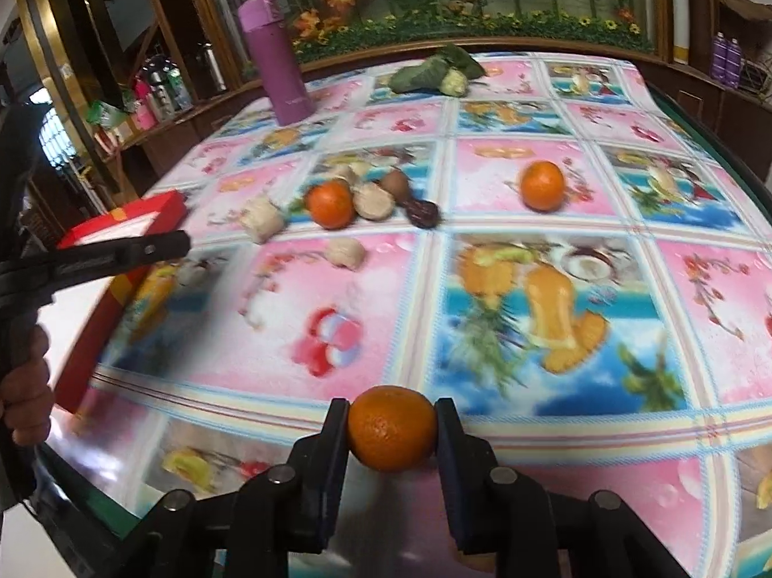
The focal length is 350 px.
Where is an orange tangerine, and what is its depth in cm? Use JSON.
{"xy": [392, 428], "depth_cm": 10.1}
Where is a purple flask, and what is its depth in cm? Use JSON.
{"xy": [275, 61], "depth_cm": 38.3}
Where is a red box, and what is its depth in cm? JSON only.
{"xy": [126, 220], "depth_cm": 32.6}
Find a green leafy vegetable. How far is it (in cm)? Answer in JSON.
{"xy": [439, 75], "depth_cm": 39.3}
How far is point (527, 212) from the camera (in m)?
0.219
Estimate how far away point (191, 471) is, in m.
0.145
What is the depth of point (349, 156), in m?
0.326
